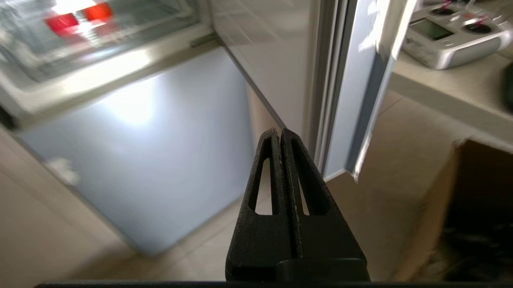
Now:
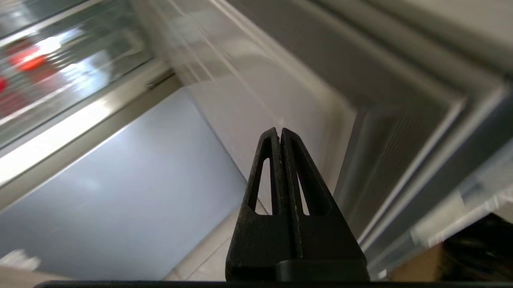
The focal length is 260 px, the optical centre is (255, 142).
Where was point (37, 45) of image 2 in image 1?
out of view
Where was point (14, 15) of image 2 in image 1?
out of view
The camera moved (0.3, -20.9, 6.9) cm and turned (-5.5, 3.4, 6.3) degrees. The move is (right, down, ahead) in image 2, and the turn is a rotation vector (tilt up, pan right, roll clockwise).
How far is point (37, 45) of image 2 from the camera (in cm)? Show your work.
Same point in image 1: out of view, so can't triangulate
Depth by eye ≈ 50.0 cm
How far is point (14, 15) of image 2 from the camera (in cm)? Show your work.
Same point in image 1: out of view, so can't triangulate
Depth by eye ≈ 46.1 cm
